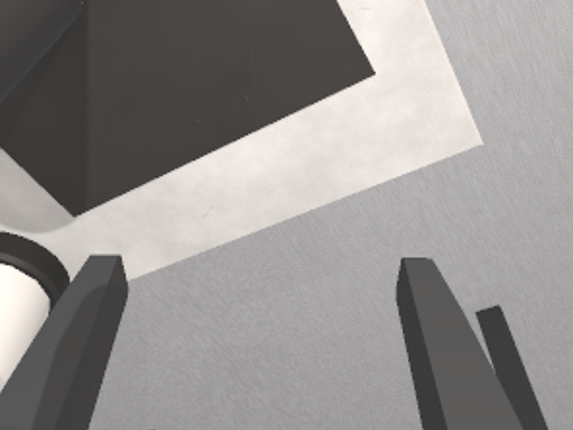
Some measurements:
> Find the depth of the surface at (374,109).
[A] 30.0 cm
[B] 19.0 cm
[A] 30.0 cm
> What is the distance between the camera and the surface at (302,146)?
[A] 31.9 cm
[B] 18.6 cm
[A] 31.9 cm
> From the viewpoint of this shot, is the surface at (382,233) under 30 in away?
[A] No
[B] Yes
[A] No
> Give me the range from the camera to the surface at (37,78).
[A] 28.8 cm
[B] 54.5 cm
[A] 28.8 cm
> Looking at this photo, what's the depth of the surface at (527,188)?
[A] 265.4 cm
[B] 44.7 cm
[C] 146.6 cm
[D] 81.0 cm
[C] 146.6 cm
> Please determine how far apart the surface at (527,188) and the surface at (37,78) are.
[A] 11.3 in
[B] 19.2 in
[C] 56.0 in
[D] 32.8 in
[C] 56.0 in
